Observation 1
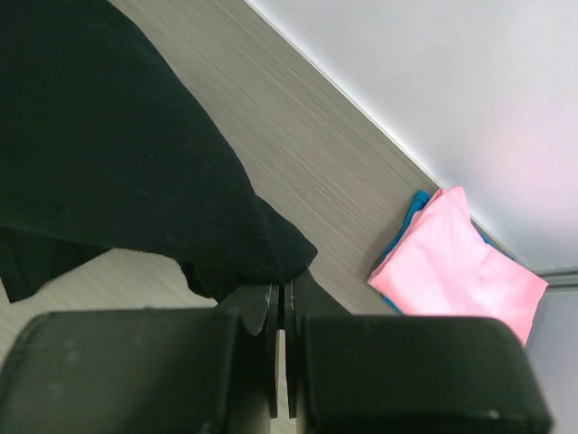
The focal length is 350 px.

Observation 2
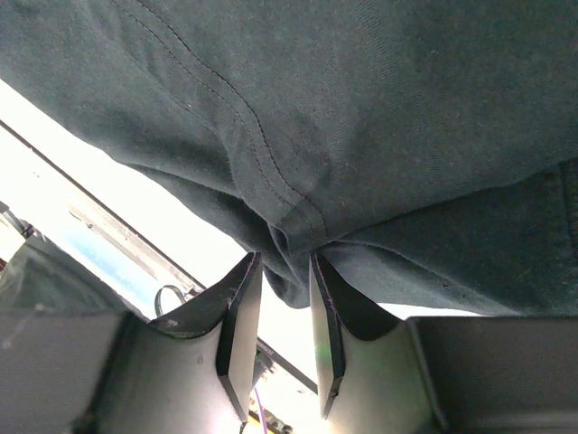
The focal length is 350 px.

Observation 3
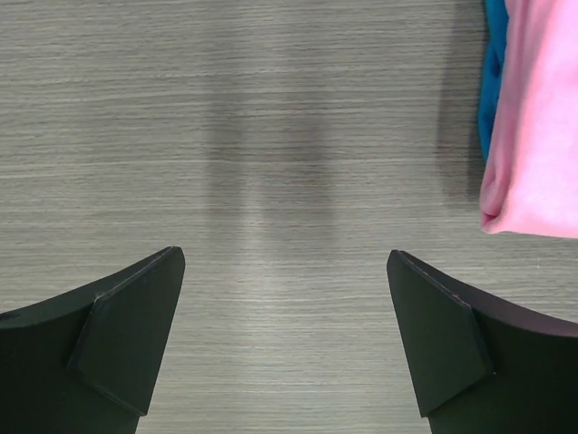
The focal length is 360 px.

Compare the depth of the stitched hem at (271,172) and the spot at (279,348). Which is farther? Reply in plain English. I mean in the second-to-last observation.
The spot at (279,348).
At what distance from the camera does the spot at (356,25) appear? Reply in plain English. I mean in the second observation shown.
That's 3.5 inches.
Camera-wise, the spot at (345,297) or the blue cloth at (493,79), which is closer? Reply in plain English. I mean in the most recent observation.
The blue cloth at (493,79), by the look of it.
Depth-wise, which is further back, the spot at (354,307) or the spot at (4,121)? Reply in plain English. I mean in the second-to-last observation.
The spot at (4,121) is further away.
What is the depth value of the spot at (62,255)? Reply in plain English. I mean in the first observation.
I'd estimate 16.1 inches.
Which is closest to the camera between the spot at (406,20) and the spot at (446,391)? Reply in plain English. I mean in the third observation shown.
It's the spot at (446,391).
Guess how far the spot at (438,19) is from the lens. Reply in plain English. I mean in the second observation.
It's roughly 3.0 inches from the lens.
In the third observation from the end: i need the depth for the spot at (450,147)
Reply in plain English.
I'd estimate 22.4 inches.
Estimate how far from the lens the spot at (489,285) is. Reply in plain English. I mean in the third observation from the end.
Depth: 21.0 inches.
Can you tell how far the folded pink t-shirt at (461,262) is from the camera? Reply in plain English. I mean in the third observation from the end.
The camera is 20.9 inches from the folded pink t-shirt at (461,262).
